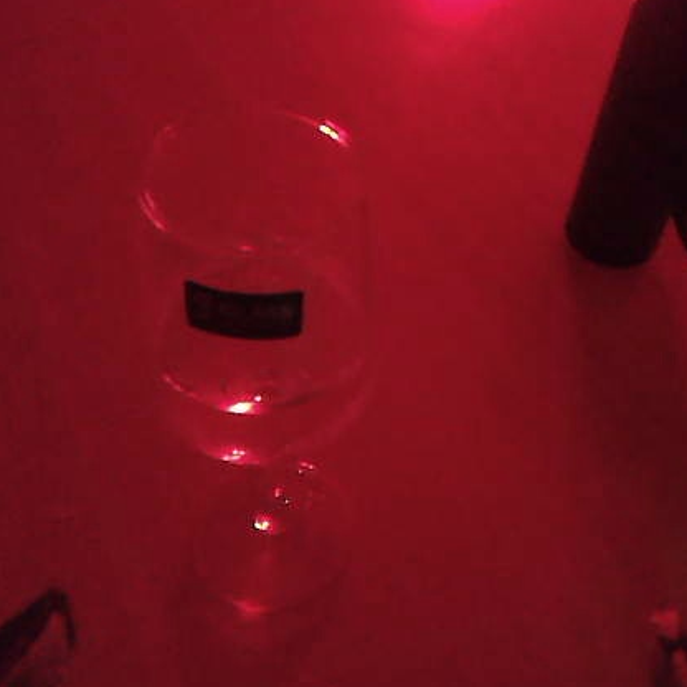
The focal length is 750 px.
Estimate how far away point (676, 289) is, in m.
0.494
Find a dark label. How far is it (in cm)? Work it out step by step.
Pixel: (243, 316)
Edge pixels: (185, 307), (303, 317)
Size in pixels = sqrt((303 - 185)^2 + (317 - 307)^2) = 118 px
Actual size: about 2.9 cm
Distance = focal length * actual size / size in pixels = 750 * 2.9 / 118 = 18.4 cm
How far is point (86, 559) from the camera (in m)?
0.343
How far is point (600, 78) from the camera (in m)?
0.639
